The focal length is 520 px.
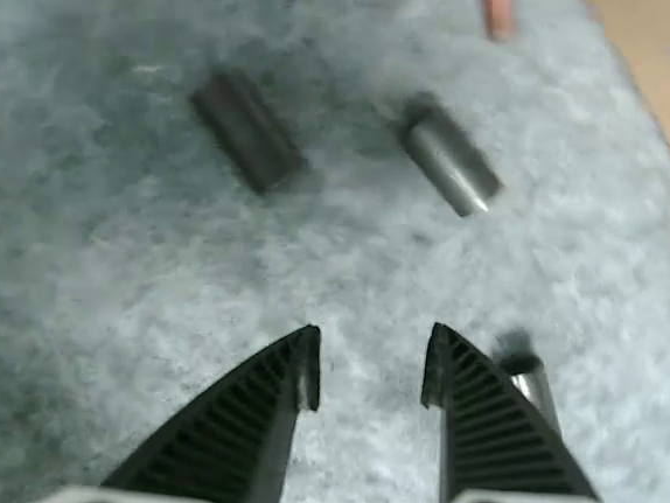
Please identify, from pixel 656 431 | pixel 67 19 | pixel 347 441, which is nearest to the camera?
pixel 67 19

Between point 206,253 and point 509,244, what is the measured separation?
104mm

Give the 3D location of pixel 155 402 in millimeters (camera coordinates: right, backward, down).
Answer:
(-54, -162, 45)

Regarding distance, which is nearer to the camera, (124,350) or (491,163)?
(124,350)

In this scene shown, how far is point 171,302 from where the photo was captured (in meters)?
0.160

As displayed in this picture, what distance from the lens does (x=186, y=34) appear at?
156 mm

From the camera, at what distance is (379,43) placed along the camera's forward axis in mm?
169

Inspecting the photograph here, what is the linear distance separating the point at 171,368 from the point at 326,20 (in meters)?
0.117

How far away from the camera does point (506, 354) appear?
18.8 cm

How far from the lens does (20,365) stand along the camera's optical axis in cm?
15.3

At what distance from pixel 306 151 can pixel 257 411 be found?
0.299 feet

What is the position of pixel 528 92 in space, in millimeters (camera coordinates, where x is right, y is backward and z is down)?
(68, -182, -56)

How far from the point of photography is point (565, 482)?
80 millimetres

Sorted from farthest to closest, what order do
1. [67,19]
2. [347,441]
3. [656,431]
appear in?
[656,431] → [347,441] → [67,19]

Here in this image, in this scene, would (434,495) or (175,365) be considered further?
(434,495)

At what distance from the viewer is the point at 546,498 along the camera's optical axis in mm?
75

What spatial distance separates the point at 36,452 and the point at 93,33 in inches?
4.76

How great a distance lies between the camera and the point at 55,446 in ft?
0.516

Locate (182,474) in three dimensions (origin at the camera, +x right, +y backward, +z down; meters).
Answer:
(-0.023, -0.083, 0.034)

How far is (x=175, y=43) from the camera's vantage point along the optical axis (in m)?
0.156

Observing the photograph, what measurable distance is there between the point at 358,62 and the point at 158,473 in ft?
0.434

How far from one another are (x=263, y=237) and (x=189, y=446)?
0.277 feet

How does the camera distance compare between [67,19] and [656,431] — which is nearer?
[67,19]
